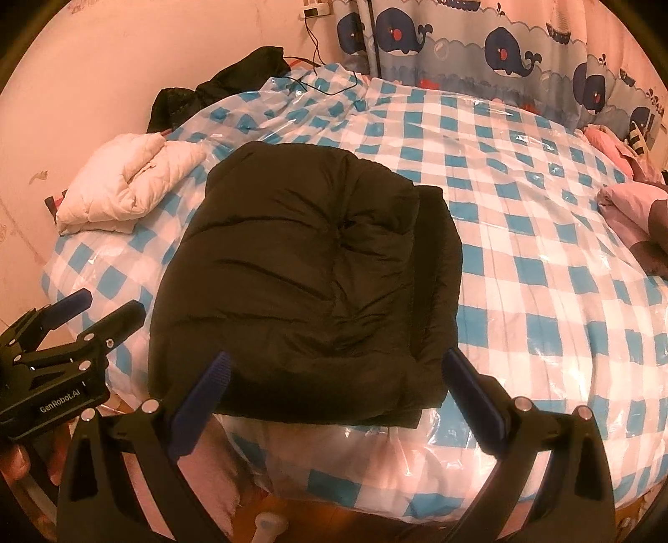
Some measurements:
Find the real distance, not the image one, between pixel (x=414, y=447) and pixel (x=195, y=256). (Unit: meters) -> 0.273 meters
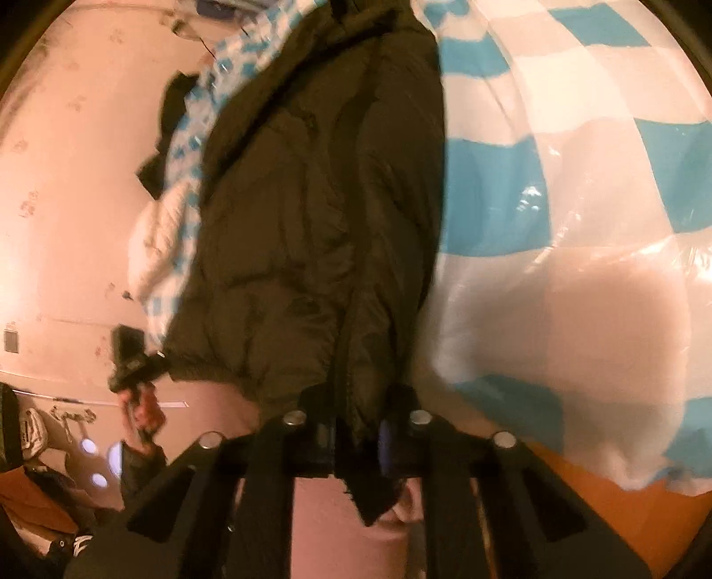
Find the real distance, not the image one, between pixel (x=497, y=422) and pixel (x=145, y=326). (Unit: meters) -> 1.091 meters
